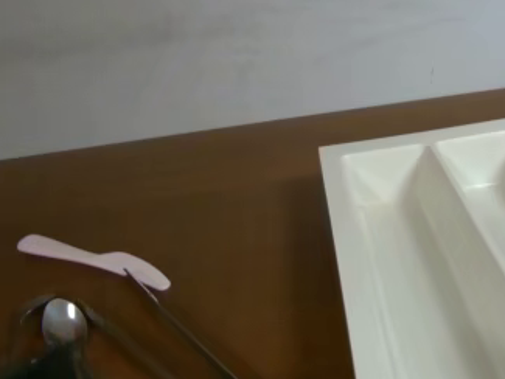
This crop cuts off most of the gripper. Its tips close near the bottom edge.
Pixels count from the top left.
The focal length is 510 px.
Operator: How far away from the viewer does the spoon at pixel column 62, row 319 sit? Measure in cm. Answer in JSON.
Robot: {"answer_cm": 34.3}
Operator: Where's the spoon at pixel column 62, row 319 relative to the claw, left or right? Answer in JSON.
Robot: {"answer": "left"}
